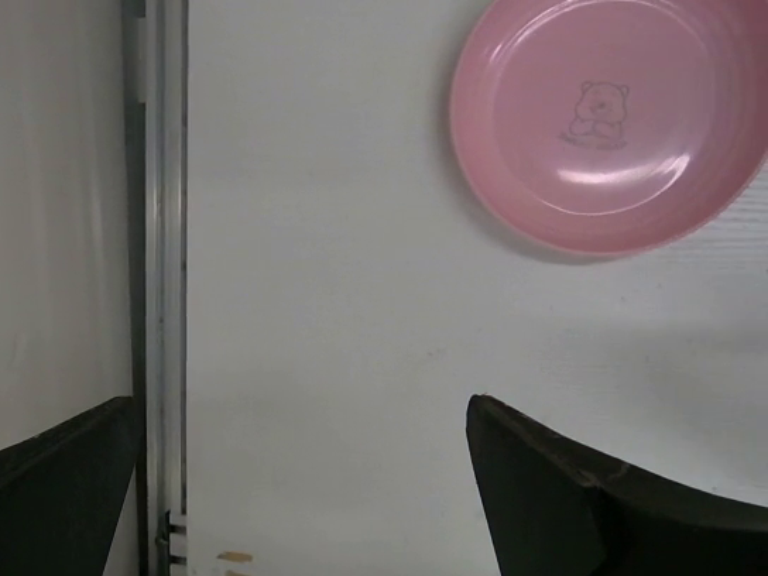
> Give the straight-line distance between the pink plate seen at column 609, row 119 and the tool tip. Use millimeters.
~341 millimetres
